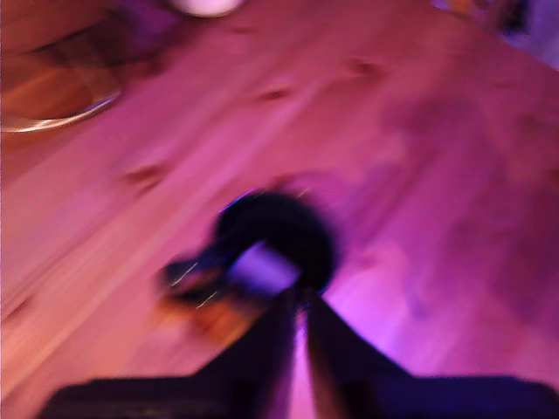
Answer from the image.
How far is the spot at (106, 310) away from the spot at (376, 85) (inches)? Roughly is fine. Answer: I get 14 inches.
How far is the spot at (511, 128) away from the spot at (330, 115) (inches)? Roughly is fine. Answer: I get 7 inches.
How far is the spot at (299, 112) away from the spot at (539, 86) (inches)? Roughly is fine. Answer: I get 11 inches.
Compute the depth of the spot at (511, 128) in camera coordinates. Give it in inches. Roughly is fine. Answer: 16 inches or so.
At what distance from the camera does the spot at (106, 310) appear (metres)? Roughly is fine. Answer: The camera is 0.31 metres from the spot at (106, 310).
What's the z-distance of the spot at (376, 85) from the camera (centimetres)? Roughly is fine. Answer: I'd estimate 43 centimetres.
